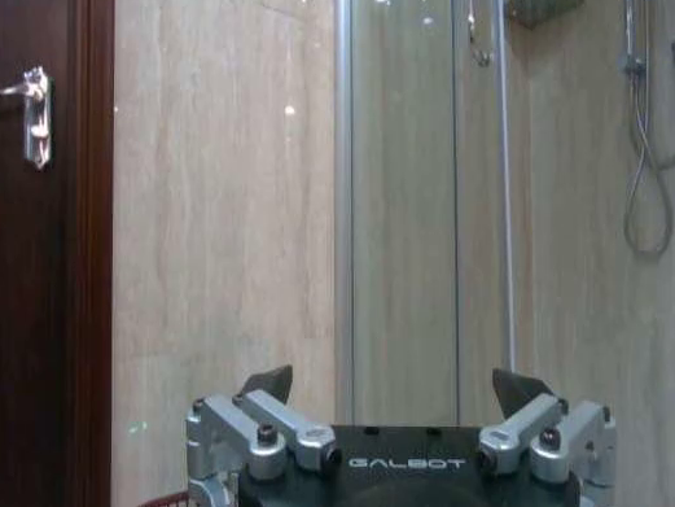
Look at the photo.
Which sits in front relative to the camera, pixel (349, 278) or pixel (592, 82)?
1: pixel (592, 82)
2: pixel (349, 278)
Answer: 2
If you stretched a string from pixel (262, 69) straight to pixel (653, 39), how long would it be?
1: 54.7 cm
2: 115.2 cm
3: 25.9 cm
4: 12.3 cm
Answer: 2
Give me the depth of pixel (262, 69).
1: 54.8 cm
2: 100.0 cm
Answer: 2
